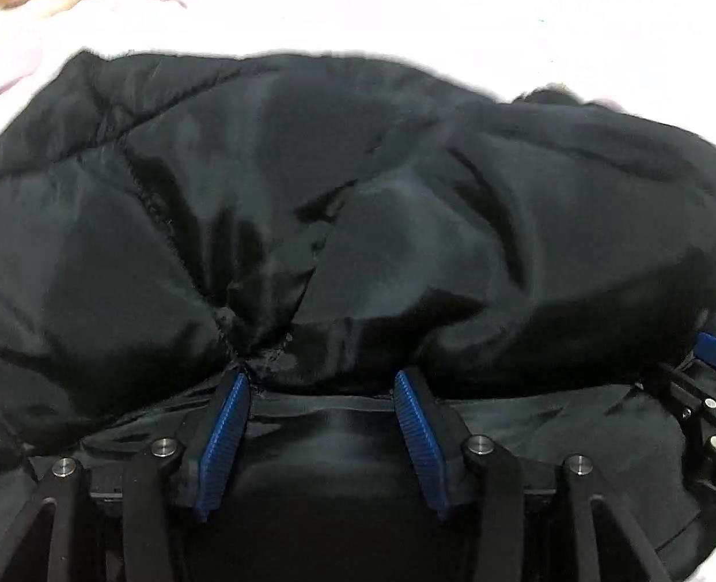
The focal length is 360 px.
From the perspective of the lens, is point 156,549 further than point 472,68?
No

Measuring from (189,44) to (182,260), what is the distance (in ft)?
0.892

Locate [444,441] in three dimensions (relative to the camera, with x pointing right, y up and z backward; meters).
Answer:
(0.022, -0.037, -0.081)

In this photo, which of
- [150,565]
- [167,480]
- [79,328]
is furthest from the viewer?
[79,328]

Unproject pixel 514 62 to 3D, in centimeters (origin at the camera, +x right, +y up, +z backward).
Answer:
(17.0, 23.5, -28.8)

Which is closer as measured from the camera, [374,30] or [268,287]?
[268,287]

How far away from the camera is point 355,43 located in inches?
10.29

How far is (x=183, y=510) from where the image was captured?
0.059 meters

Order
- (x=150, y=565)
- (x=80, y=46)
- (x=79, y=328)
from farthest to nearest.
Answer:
(x=80, y=46) → (x=79, y=328) → (x=150, y=565)

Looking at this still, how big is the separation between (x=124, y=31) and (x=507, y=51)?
0.426m

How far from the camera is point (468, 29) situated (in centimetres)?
30.7

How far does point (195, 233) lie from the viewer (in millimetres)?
115

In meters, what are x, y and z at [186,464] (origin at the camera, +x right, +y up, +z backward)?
(-0.038, -0.040, -0.068)

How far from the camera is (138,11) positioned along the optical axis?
278 millimetres

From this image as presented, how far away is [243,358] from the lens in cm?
12.0

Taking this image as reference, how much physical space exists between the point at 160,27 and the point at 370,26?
0.226 meters

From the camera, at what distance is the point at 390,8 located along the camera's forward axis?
0.308 meters

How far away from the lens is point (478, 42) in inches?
11.63

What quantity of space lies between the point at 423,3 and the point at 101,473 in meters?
0.509

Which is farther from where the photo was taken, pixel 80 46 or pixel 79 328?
pixel 80 46

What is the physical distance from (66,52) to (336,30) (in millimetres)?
333

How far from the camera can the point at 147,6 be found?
0.287 m

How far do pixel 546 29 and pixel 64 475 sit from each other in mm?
617
